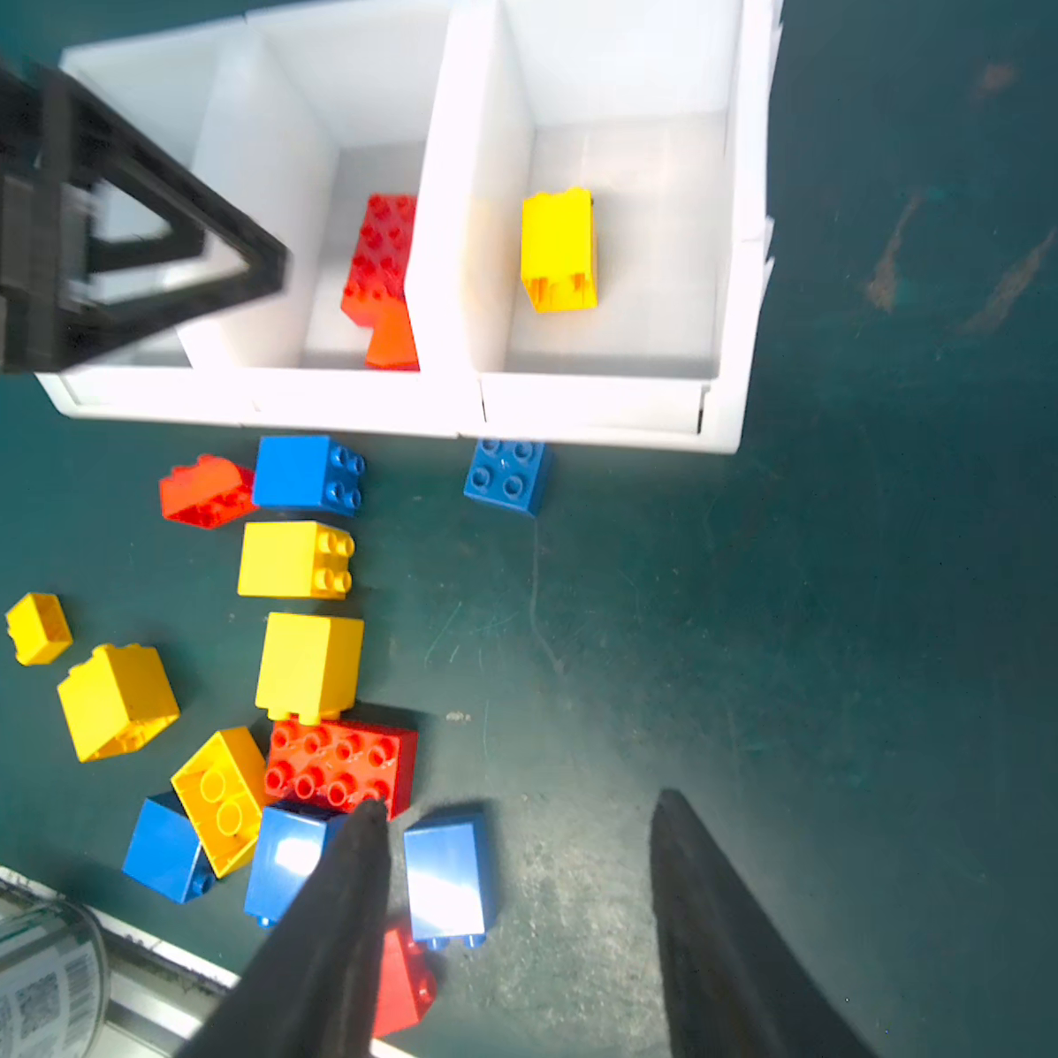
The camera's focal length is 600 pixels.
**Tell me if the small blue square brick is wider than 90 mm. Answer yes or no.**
No.

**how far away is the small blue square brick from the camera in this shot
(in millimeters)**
271 mm.

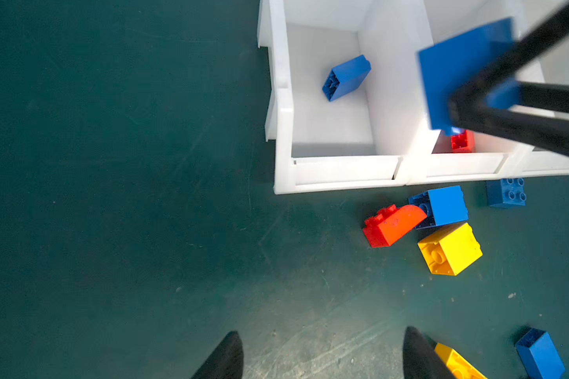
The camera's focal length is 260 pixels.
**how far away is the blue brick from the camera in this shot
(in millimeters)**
235 mm.

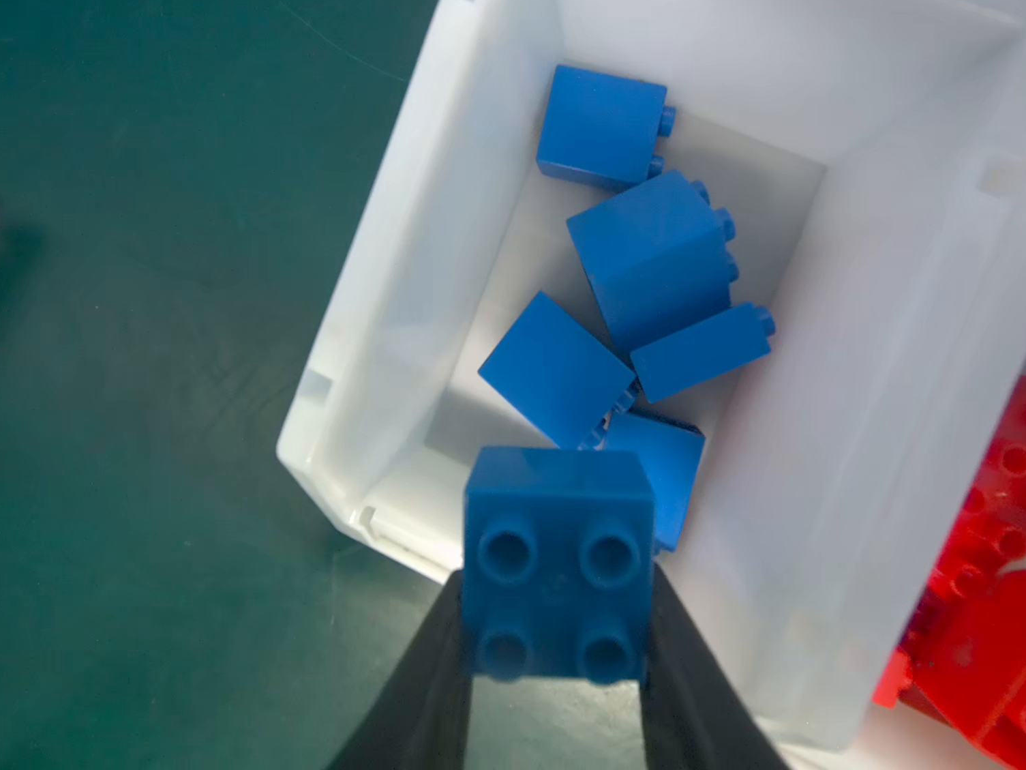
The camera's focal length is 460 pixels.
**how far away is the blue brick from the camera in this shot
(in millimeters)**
73 mm.

